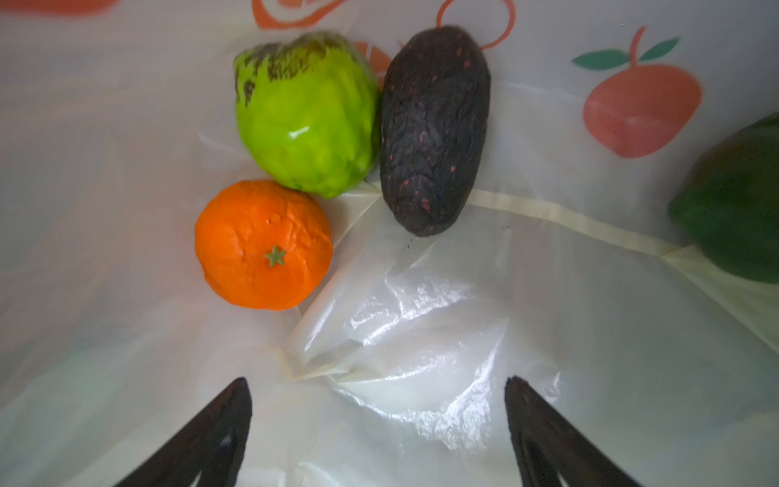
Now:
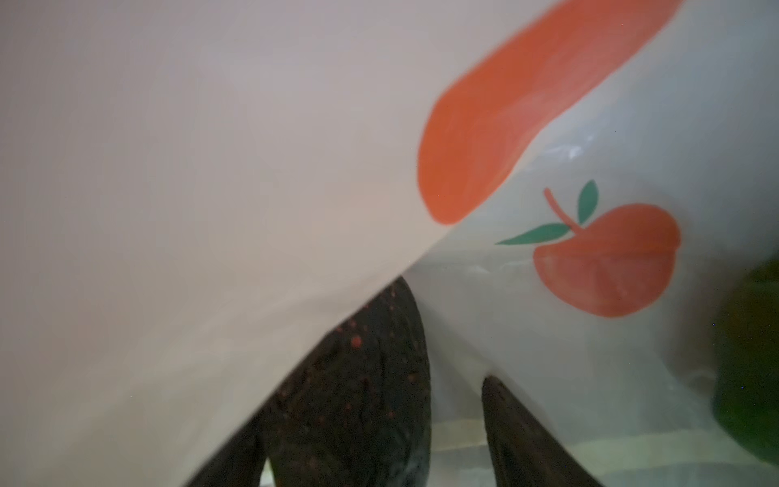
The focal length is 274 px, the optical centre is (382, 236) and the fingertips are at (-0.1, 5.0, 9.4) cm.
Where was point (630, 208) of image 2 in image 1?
[675, 70]
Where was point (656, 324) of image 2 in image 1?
[646, 171]
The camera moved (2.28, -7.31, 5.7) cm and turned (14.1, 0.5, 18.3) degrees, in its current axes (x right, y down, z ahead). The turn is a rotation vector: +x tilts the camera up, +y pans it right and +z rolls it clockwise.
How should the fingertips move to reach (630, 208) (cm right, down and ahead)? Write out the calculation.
Same point in image 1: (675, 70)
Lens distortion: small
With the camera's turn undone = (675, 70) rotated by (-14.1, -0.5, -18.3) degrees = (584, 84)
Disparity in y = 84 - 208 = -124 px
Pixels from centre = 84 - 236 = -152 px
Depth = (focal length * move down - pixels from centre * move ahead) / disparity = (274 * (-7.31) - (-152) * 5.7) / (-124) = (-2002.94 - (-866.4)) / (-124) = -1136.54 / (-124) = 9.2 cm
Right of the camera = (x - centre x) * depth / focal length = (630 - 382) * 9.2 / 274 = 8.3 cm
Down from the camera = (y - centre y) * depth / focal length = (208 - 236) * 9.2 / 274 = -0.9 cm
Offset = (right, down, depth) - fingertips = (8.3, -0.9, 9.2) - (-0.1, 5.0, 9.4) = (8.4, -5.9, -0.2) cm
Between the fingers? no
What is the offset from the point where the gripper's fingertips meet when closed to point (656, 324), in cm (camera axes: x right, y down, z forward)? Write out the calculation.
Same point in image 1: (646, 171)
Lens distortion: small
With the camera's turn undone = (646, 171) rotated by (-14.1, -0.5, -18.3) degrees = (605, 166)
Disparity in y = 166 - 324 = -158 px
Pixels from centre = 166 - 236 = -70 px
Depth = (focal length * move down - pixels from centre * move ahead) / disparity = (274 * (-7.31) - (-70) * 5.7) / (-158) = (-2002.94 - (-399)) / (-158) = -1603.94 / (-158) = 10.2 cm
Right of the camera ~ 10.3 cm
Down from the camera ~ 3.1 cm
Offset = (right, down, depth) - fingertips = (10.3, 3.1, 10.2) - (-0.1, 5.0, 9.4) = (10.4, -1.9, 0.8) cm
Between the fingers? no
